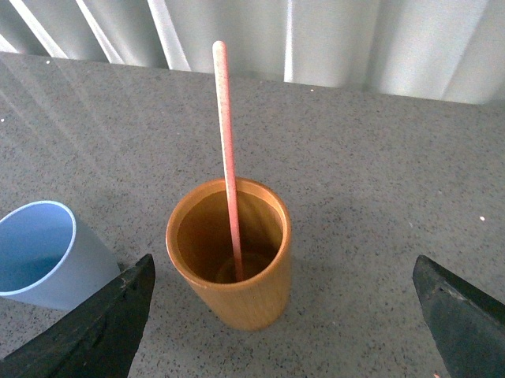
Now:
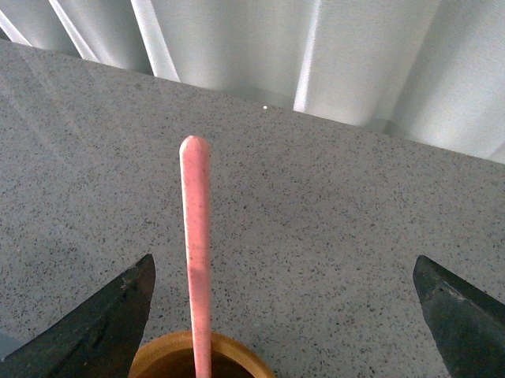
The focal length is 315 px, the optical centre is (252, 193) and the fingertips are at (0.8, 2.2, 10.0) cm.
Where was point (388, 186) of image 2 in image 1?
[362, 126]
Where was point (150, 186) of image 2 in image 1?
[177, 146]
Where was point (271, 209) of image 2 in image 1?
[272, 151]
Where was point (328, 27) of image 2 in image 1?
[302, 8]
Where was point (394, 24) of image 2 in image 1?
[351, 1]
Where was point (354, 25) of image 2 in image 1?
[322, 4]
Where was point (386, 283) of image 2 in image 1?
[363, 192]
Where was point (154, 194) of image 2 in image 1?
[181, 151]
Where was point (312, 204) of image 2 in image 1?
[303, 145]
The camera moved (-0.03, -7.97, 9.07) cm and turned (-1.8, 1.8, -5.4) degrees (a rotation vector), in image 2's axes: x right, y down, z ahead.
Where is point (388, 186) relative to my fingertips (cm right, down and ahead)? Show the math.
In image 1: (362, 126)
Lens distortion: small
Without the rotation = (362, 126) rotated by (1.8, -1.8, 5.4) degrees = (358, 127)
Disparity in y = 127 − 186 = -59 px
Pixels from centre = 127 − 193 = -66 px
Depth = (focal length × move down − pixels from centre × move ahead) ÷ disparity = (315 × (-7.97) − (-66) × 9.07) ÷ (-59) = (-2510.55 − (-598.62)) ÷ (-59) = -1911.93 ÷ (-59) = 32.4 cm
Right of the camera = (x − centre x) × depth ÷ focal length = (388 − 252) × 32.4 ÷ 315 = 14.0 cm
Down from the camera = (y − centre y) × depth ÷ focal length = (186 − 193) × 32.4 ÷ 315 = -0.7 cm
Offset = (right, down, depth) − fingertips = (14.0, -0.7, 32.4) − (0.8, 2.2, 10.0) = (13.2, -2.9, 22.4) cm
Would the fingertips close on that exact spot? no
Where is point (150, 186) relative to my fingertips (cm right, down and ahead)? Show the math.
In image 1: (177, 146)
Lens distortion: small
Without the rotation = (177, 146) rotated by (1.8, -1.8, 5.4) degrees = (171, 128)
Disparity in y = 128 − 186 = -58 px
Pixels from centre = 128 − 193 = -65 px
Depth = (focal length × move down − pixels from centre × move ahead) ÷ disparity = (315 × (-7.97) − (-65) × 9.07) ÷ (-58) = (-2510.55 − (-589.55)) ÷ (-58) = -1921 ÷ (-58) = 33.1 cm
Right of the camera = (x − centre x) × depth ÷ focal length = (150 − 252) × 33.1 ÷ 315 = -10.7 cm
Down from the camera = (y − centre y) × depth ÷ focal length = (186 − 193) × 33.1 ÷ 315 = -0.7 cm
Offset = (right, down, depth) − fingertips = (-10.7, -0.7, 33.1) − (0.8, 2.2, 10.0) = (-11.5, -2.9, 23.1) cm
Would the fingertips close on that exact spot? no
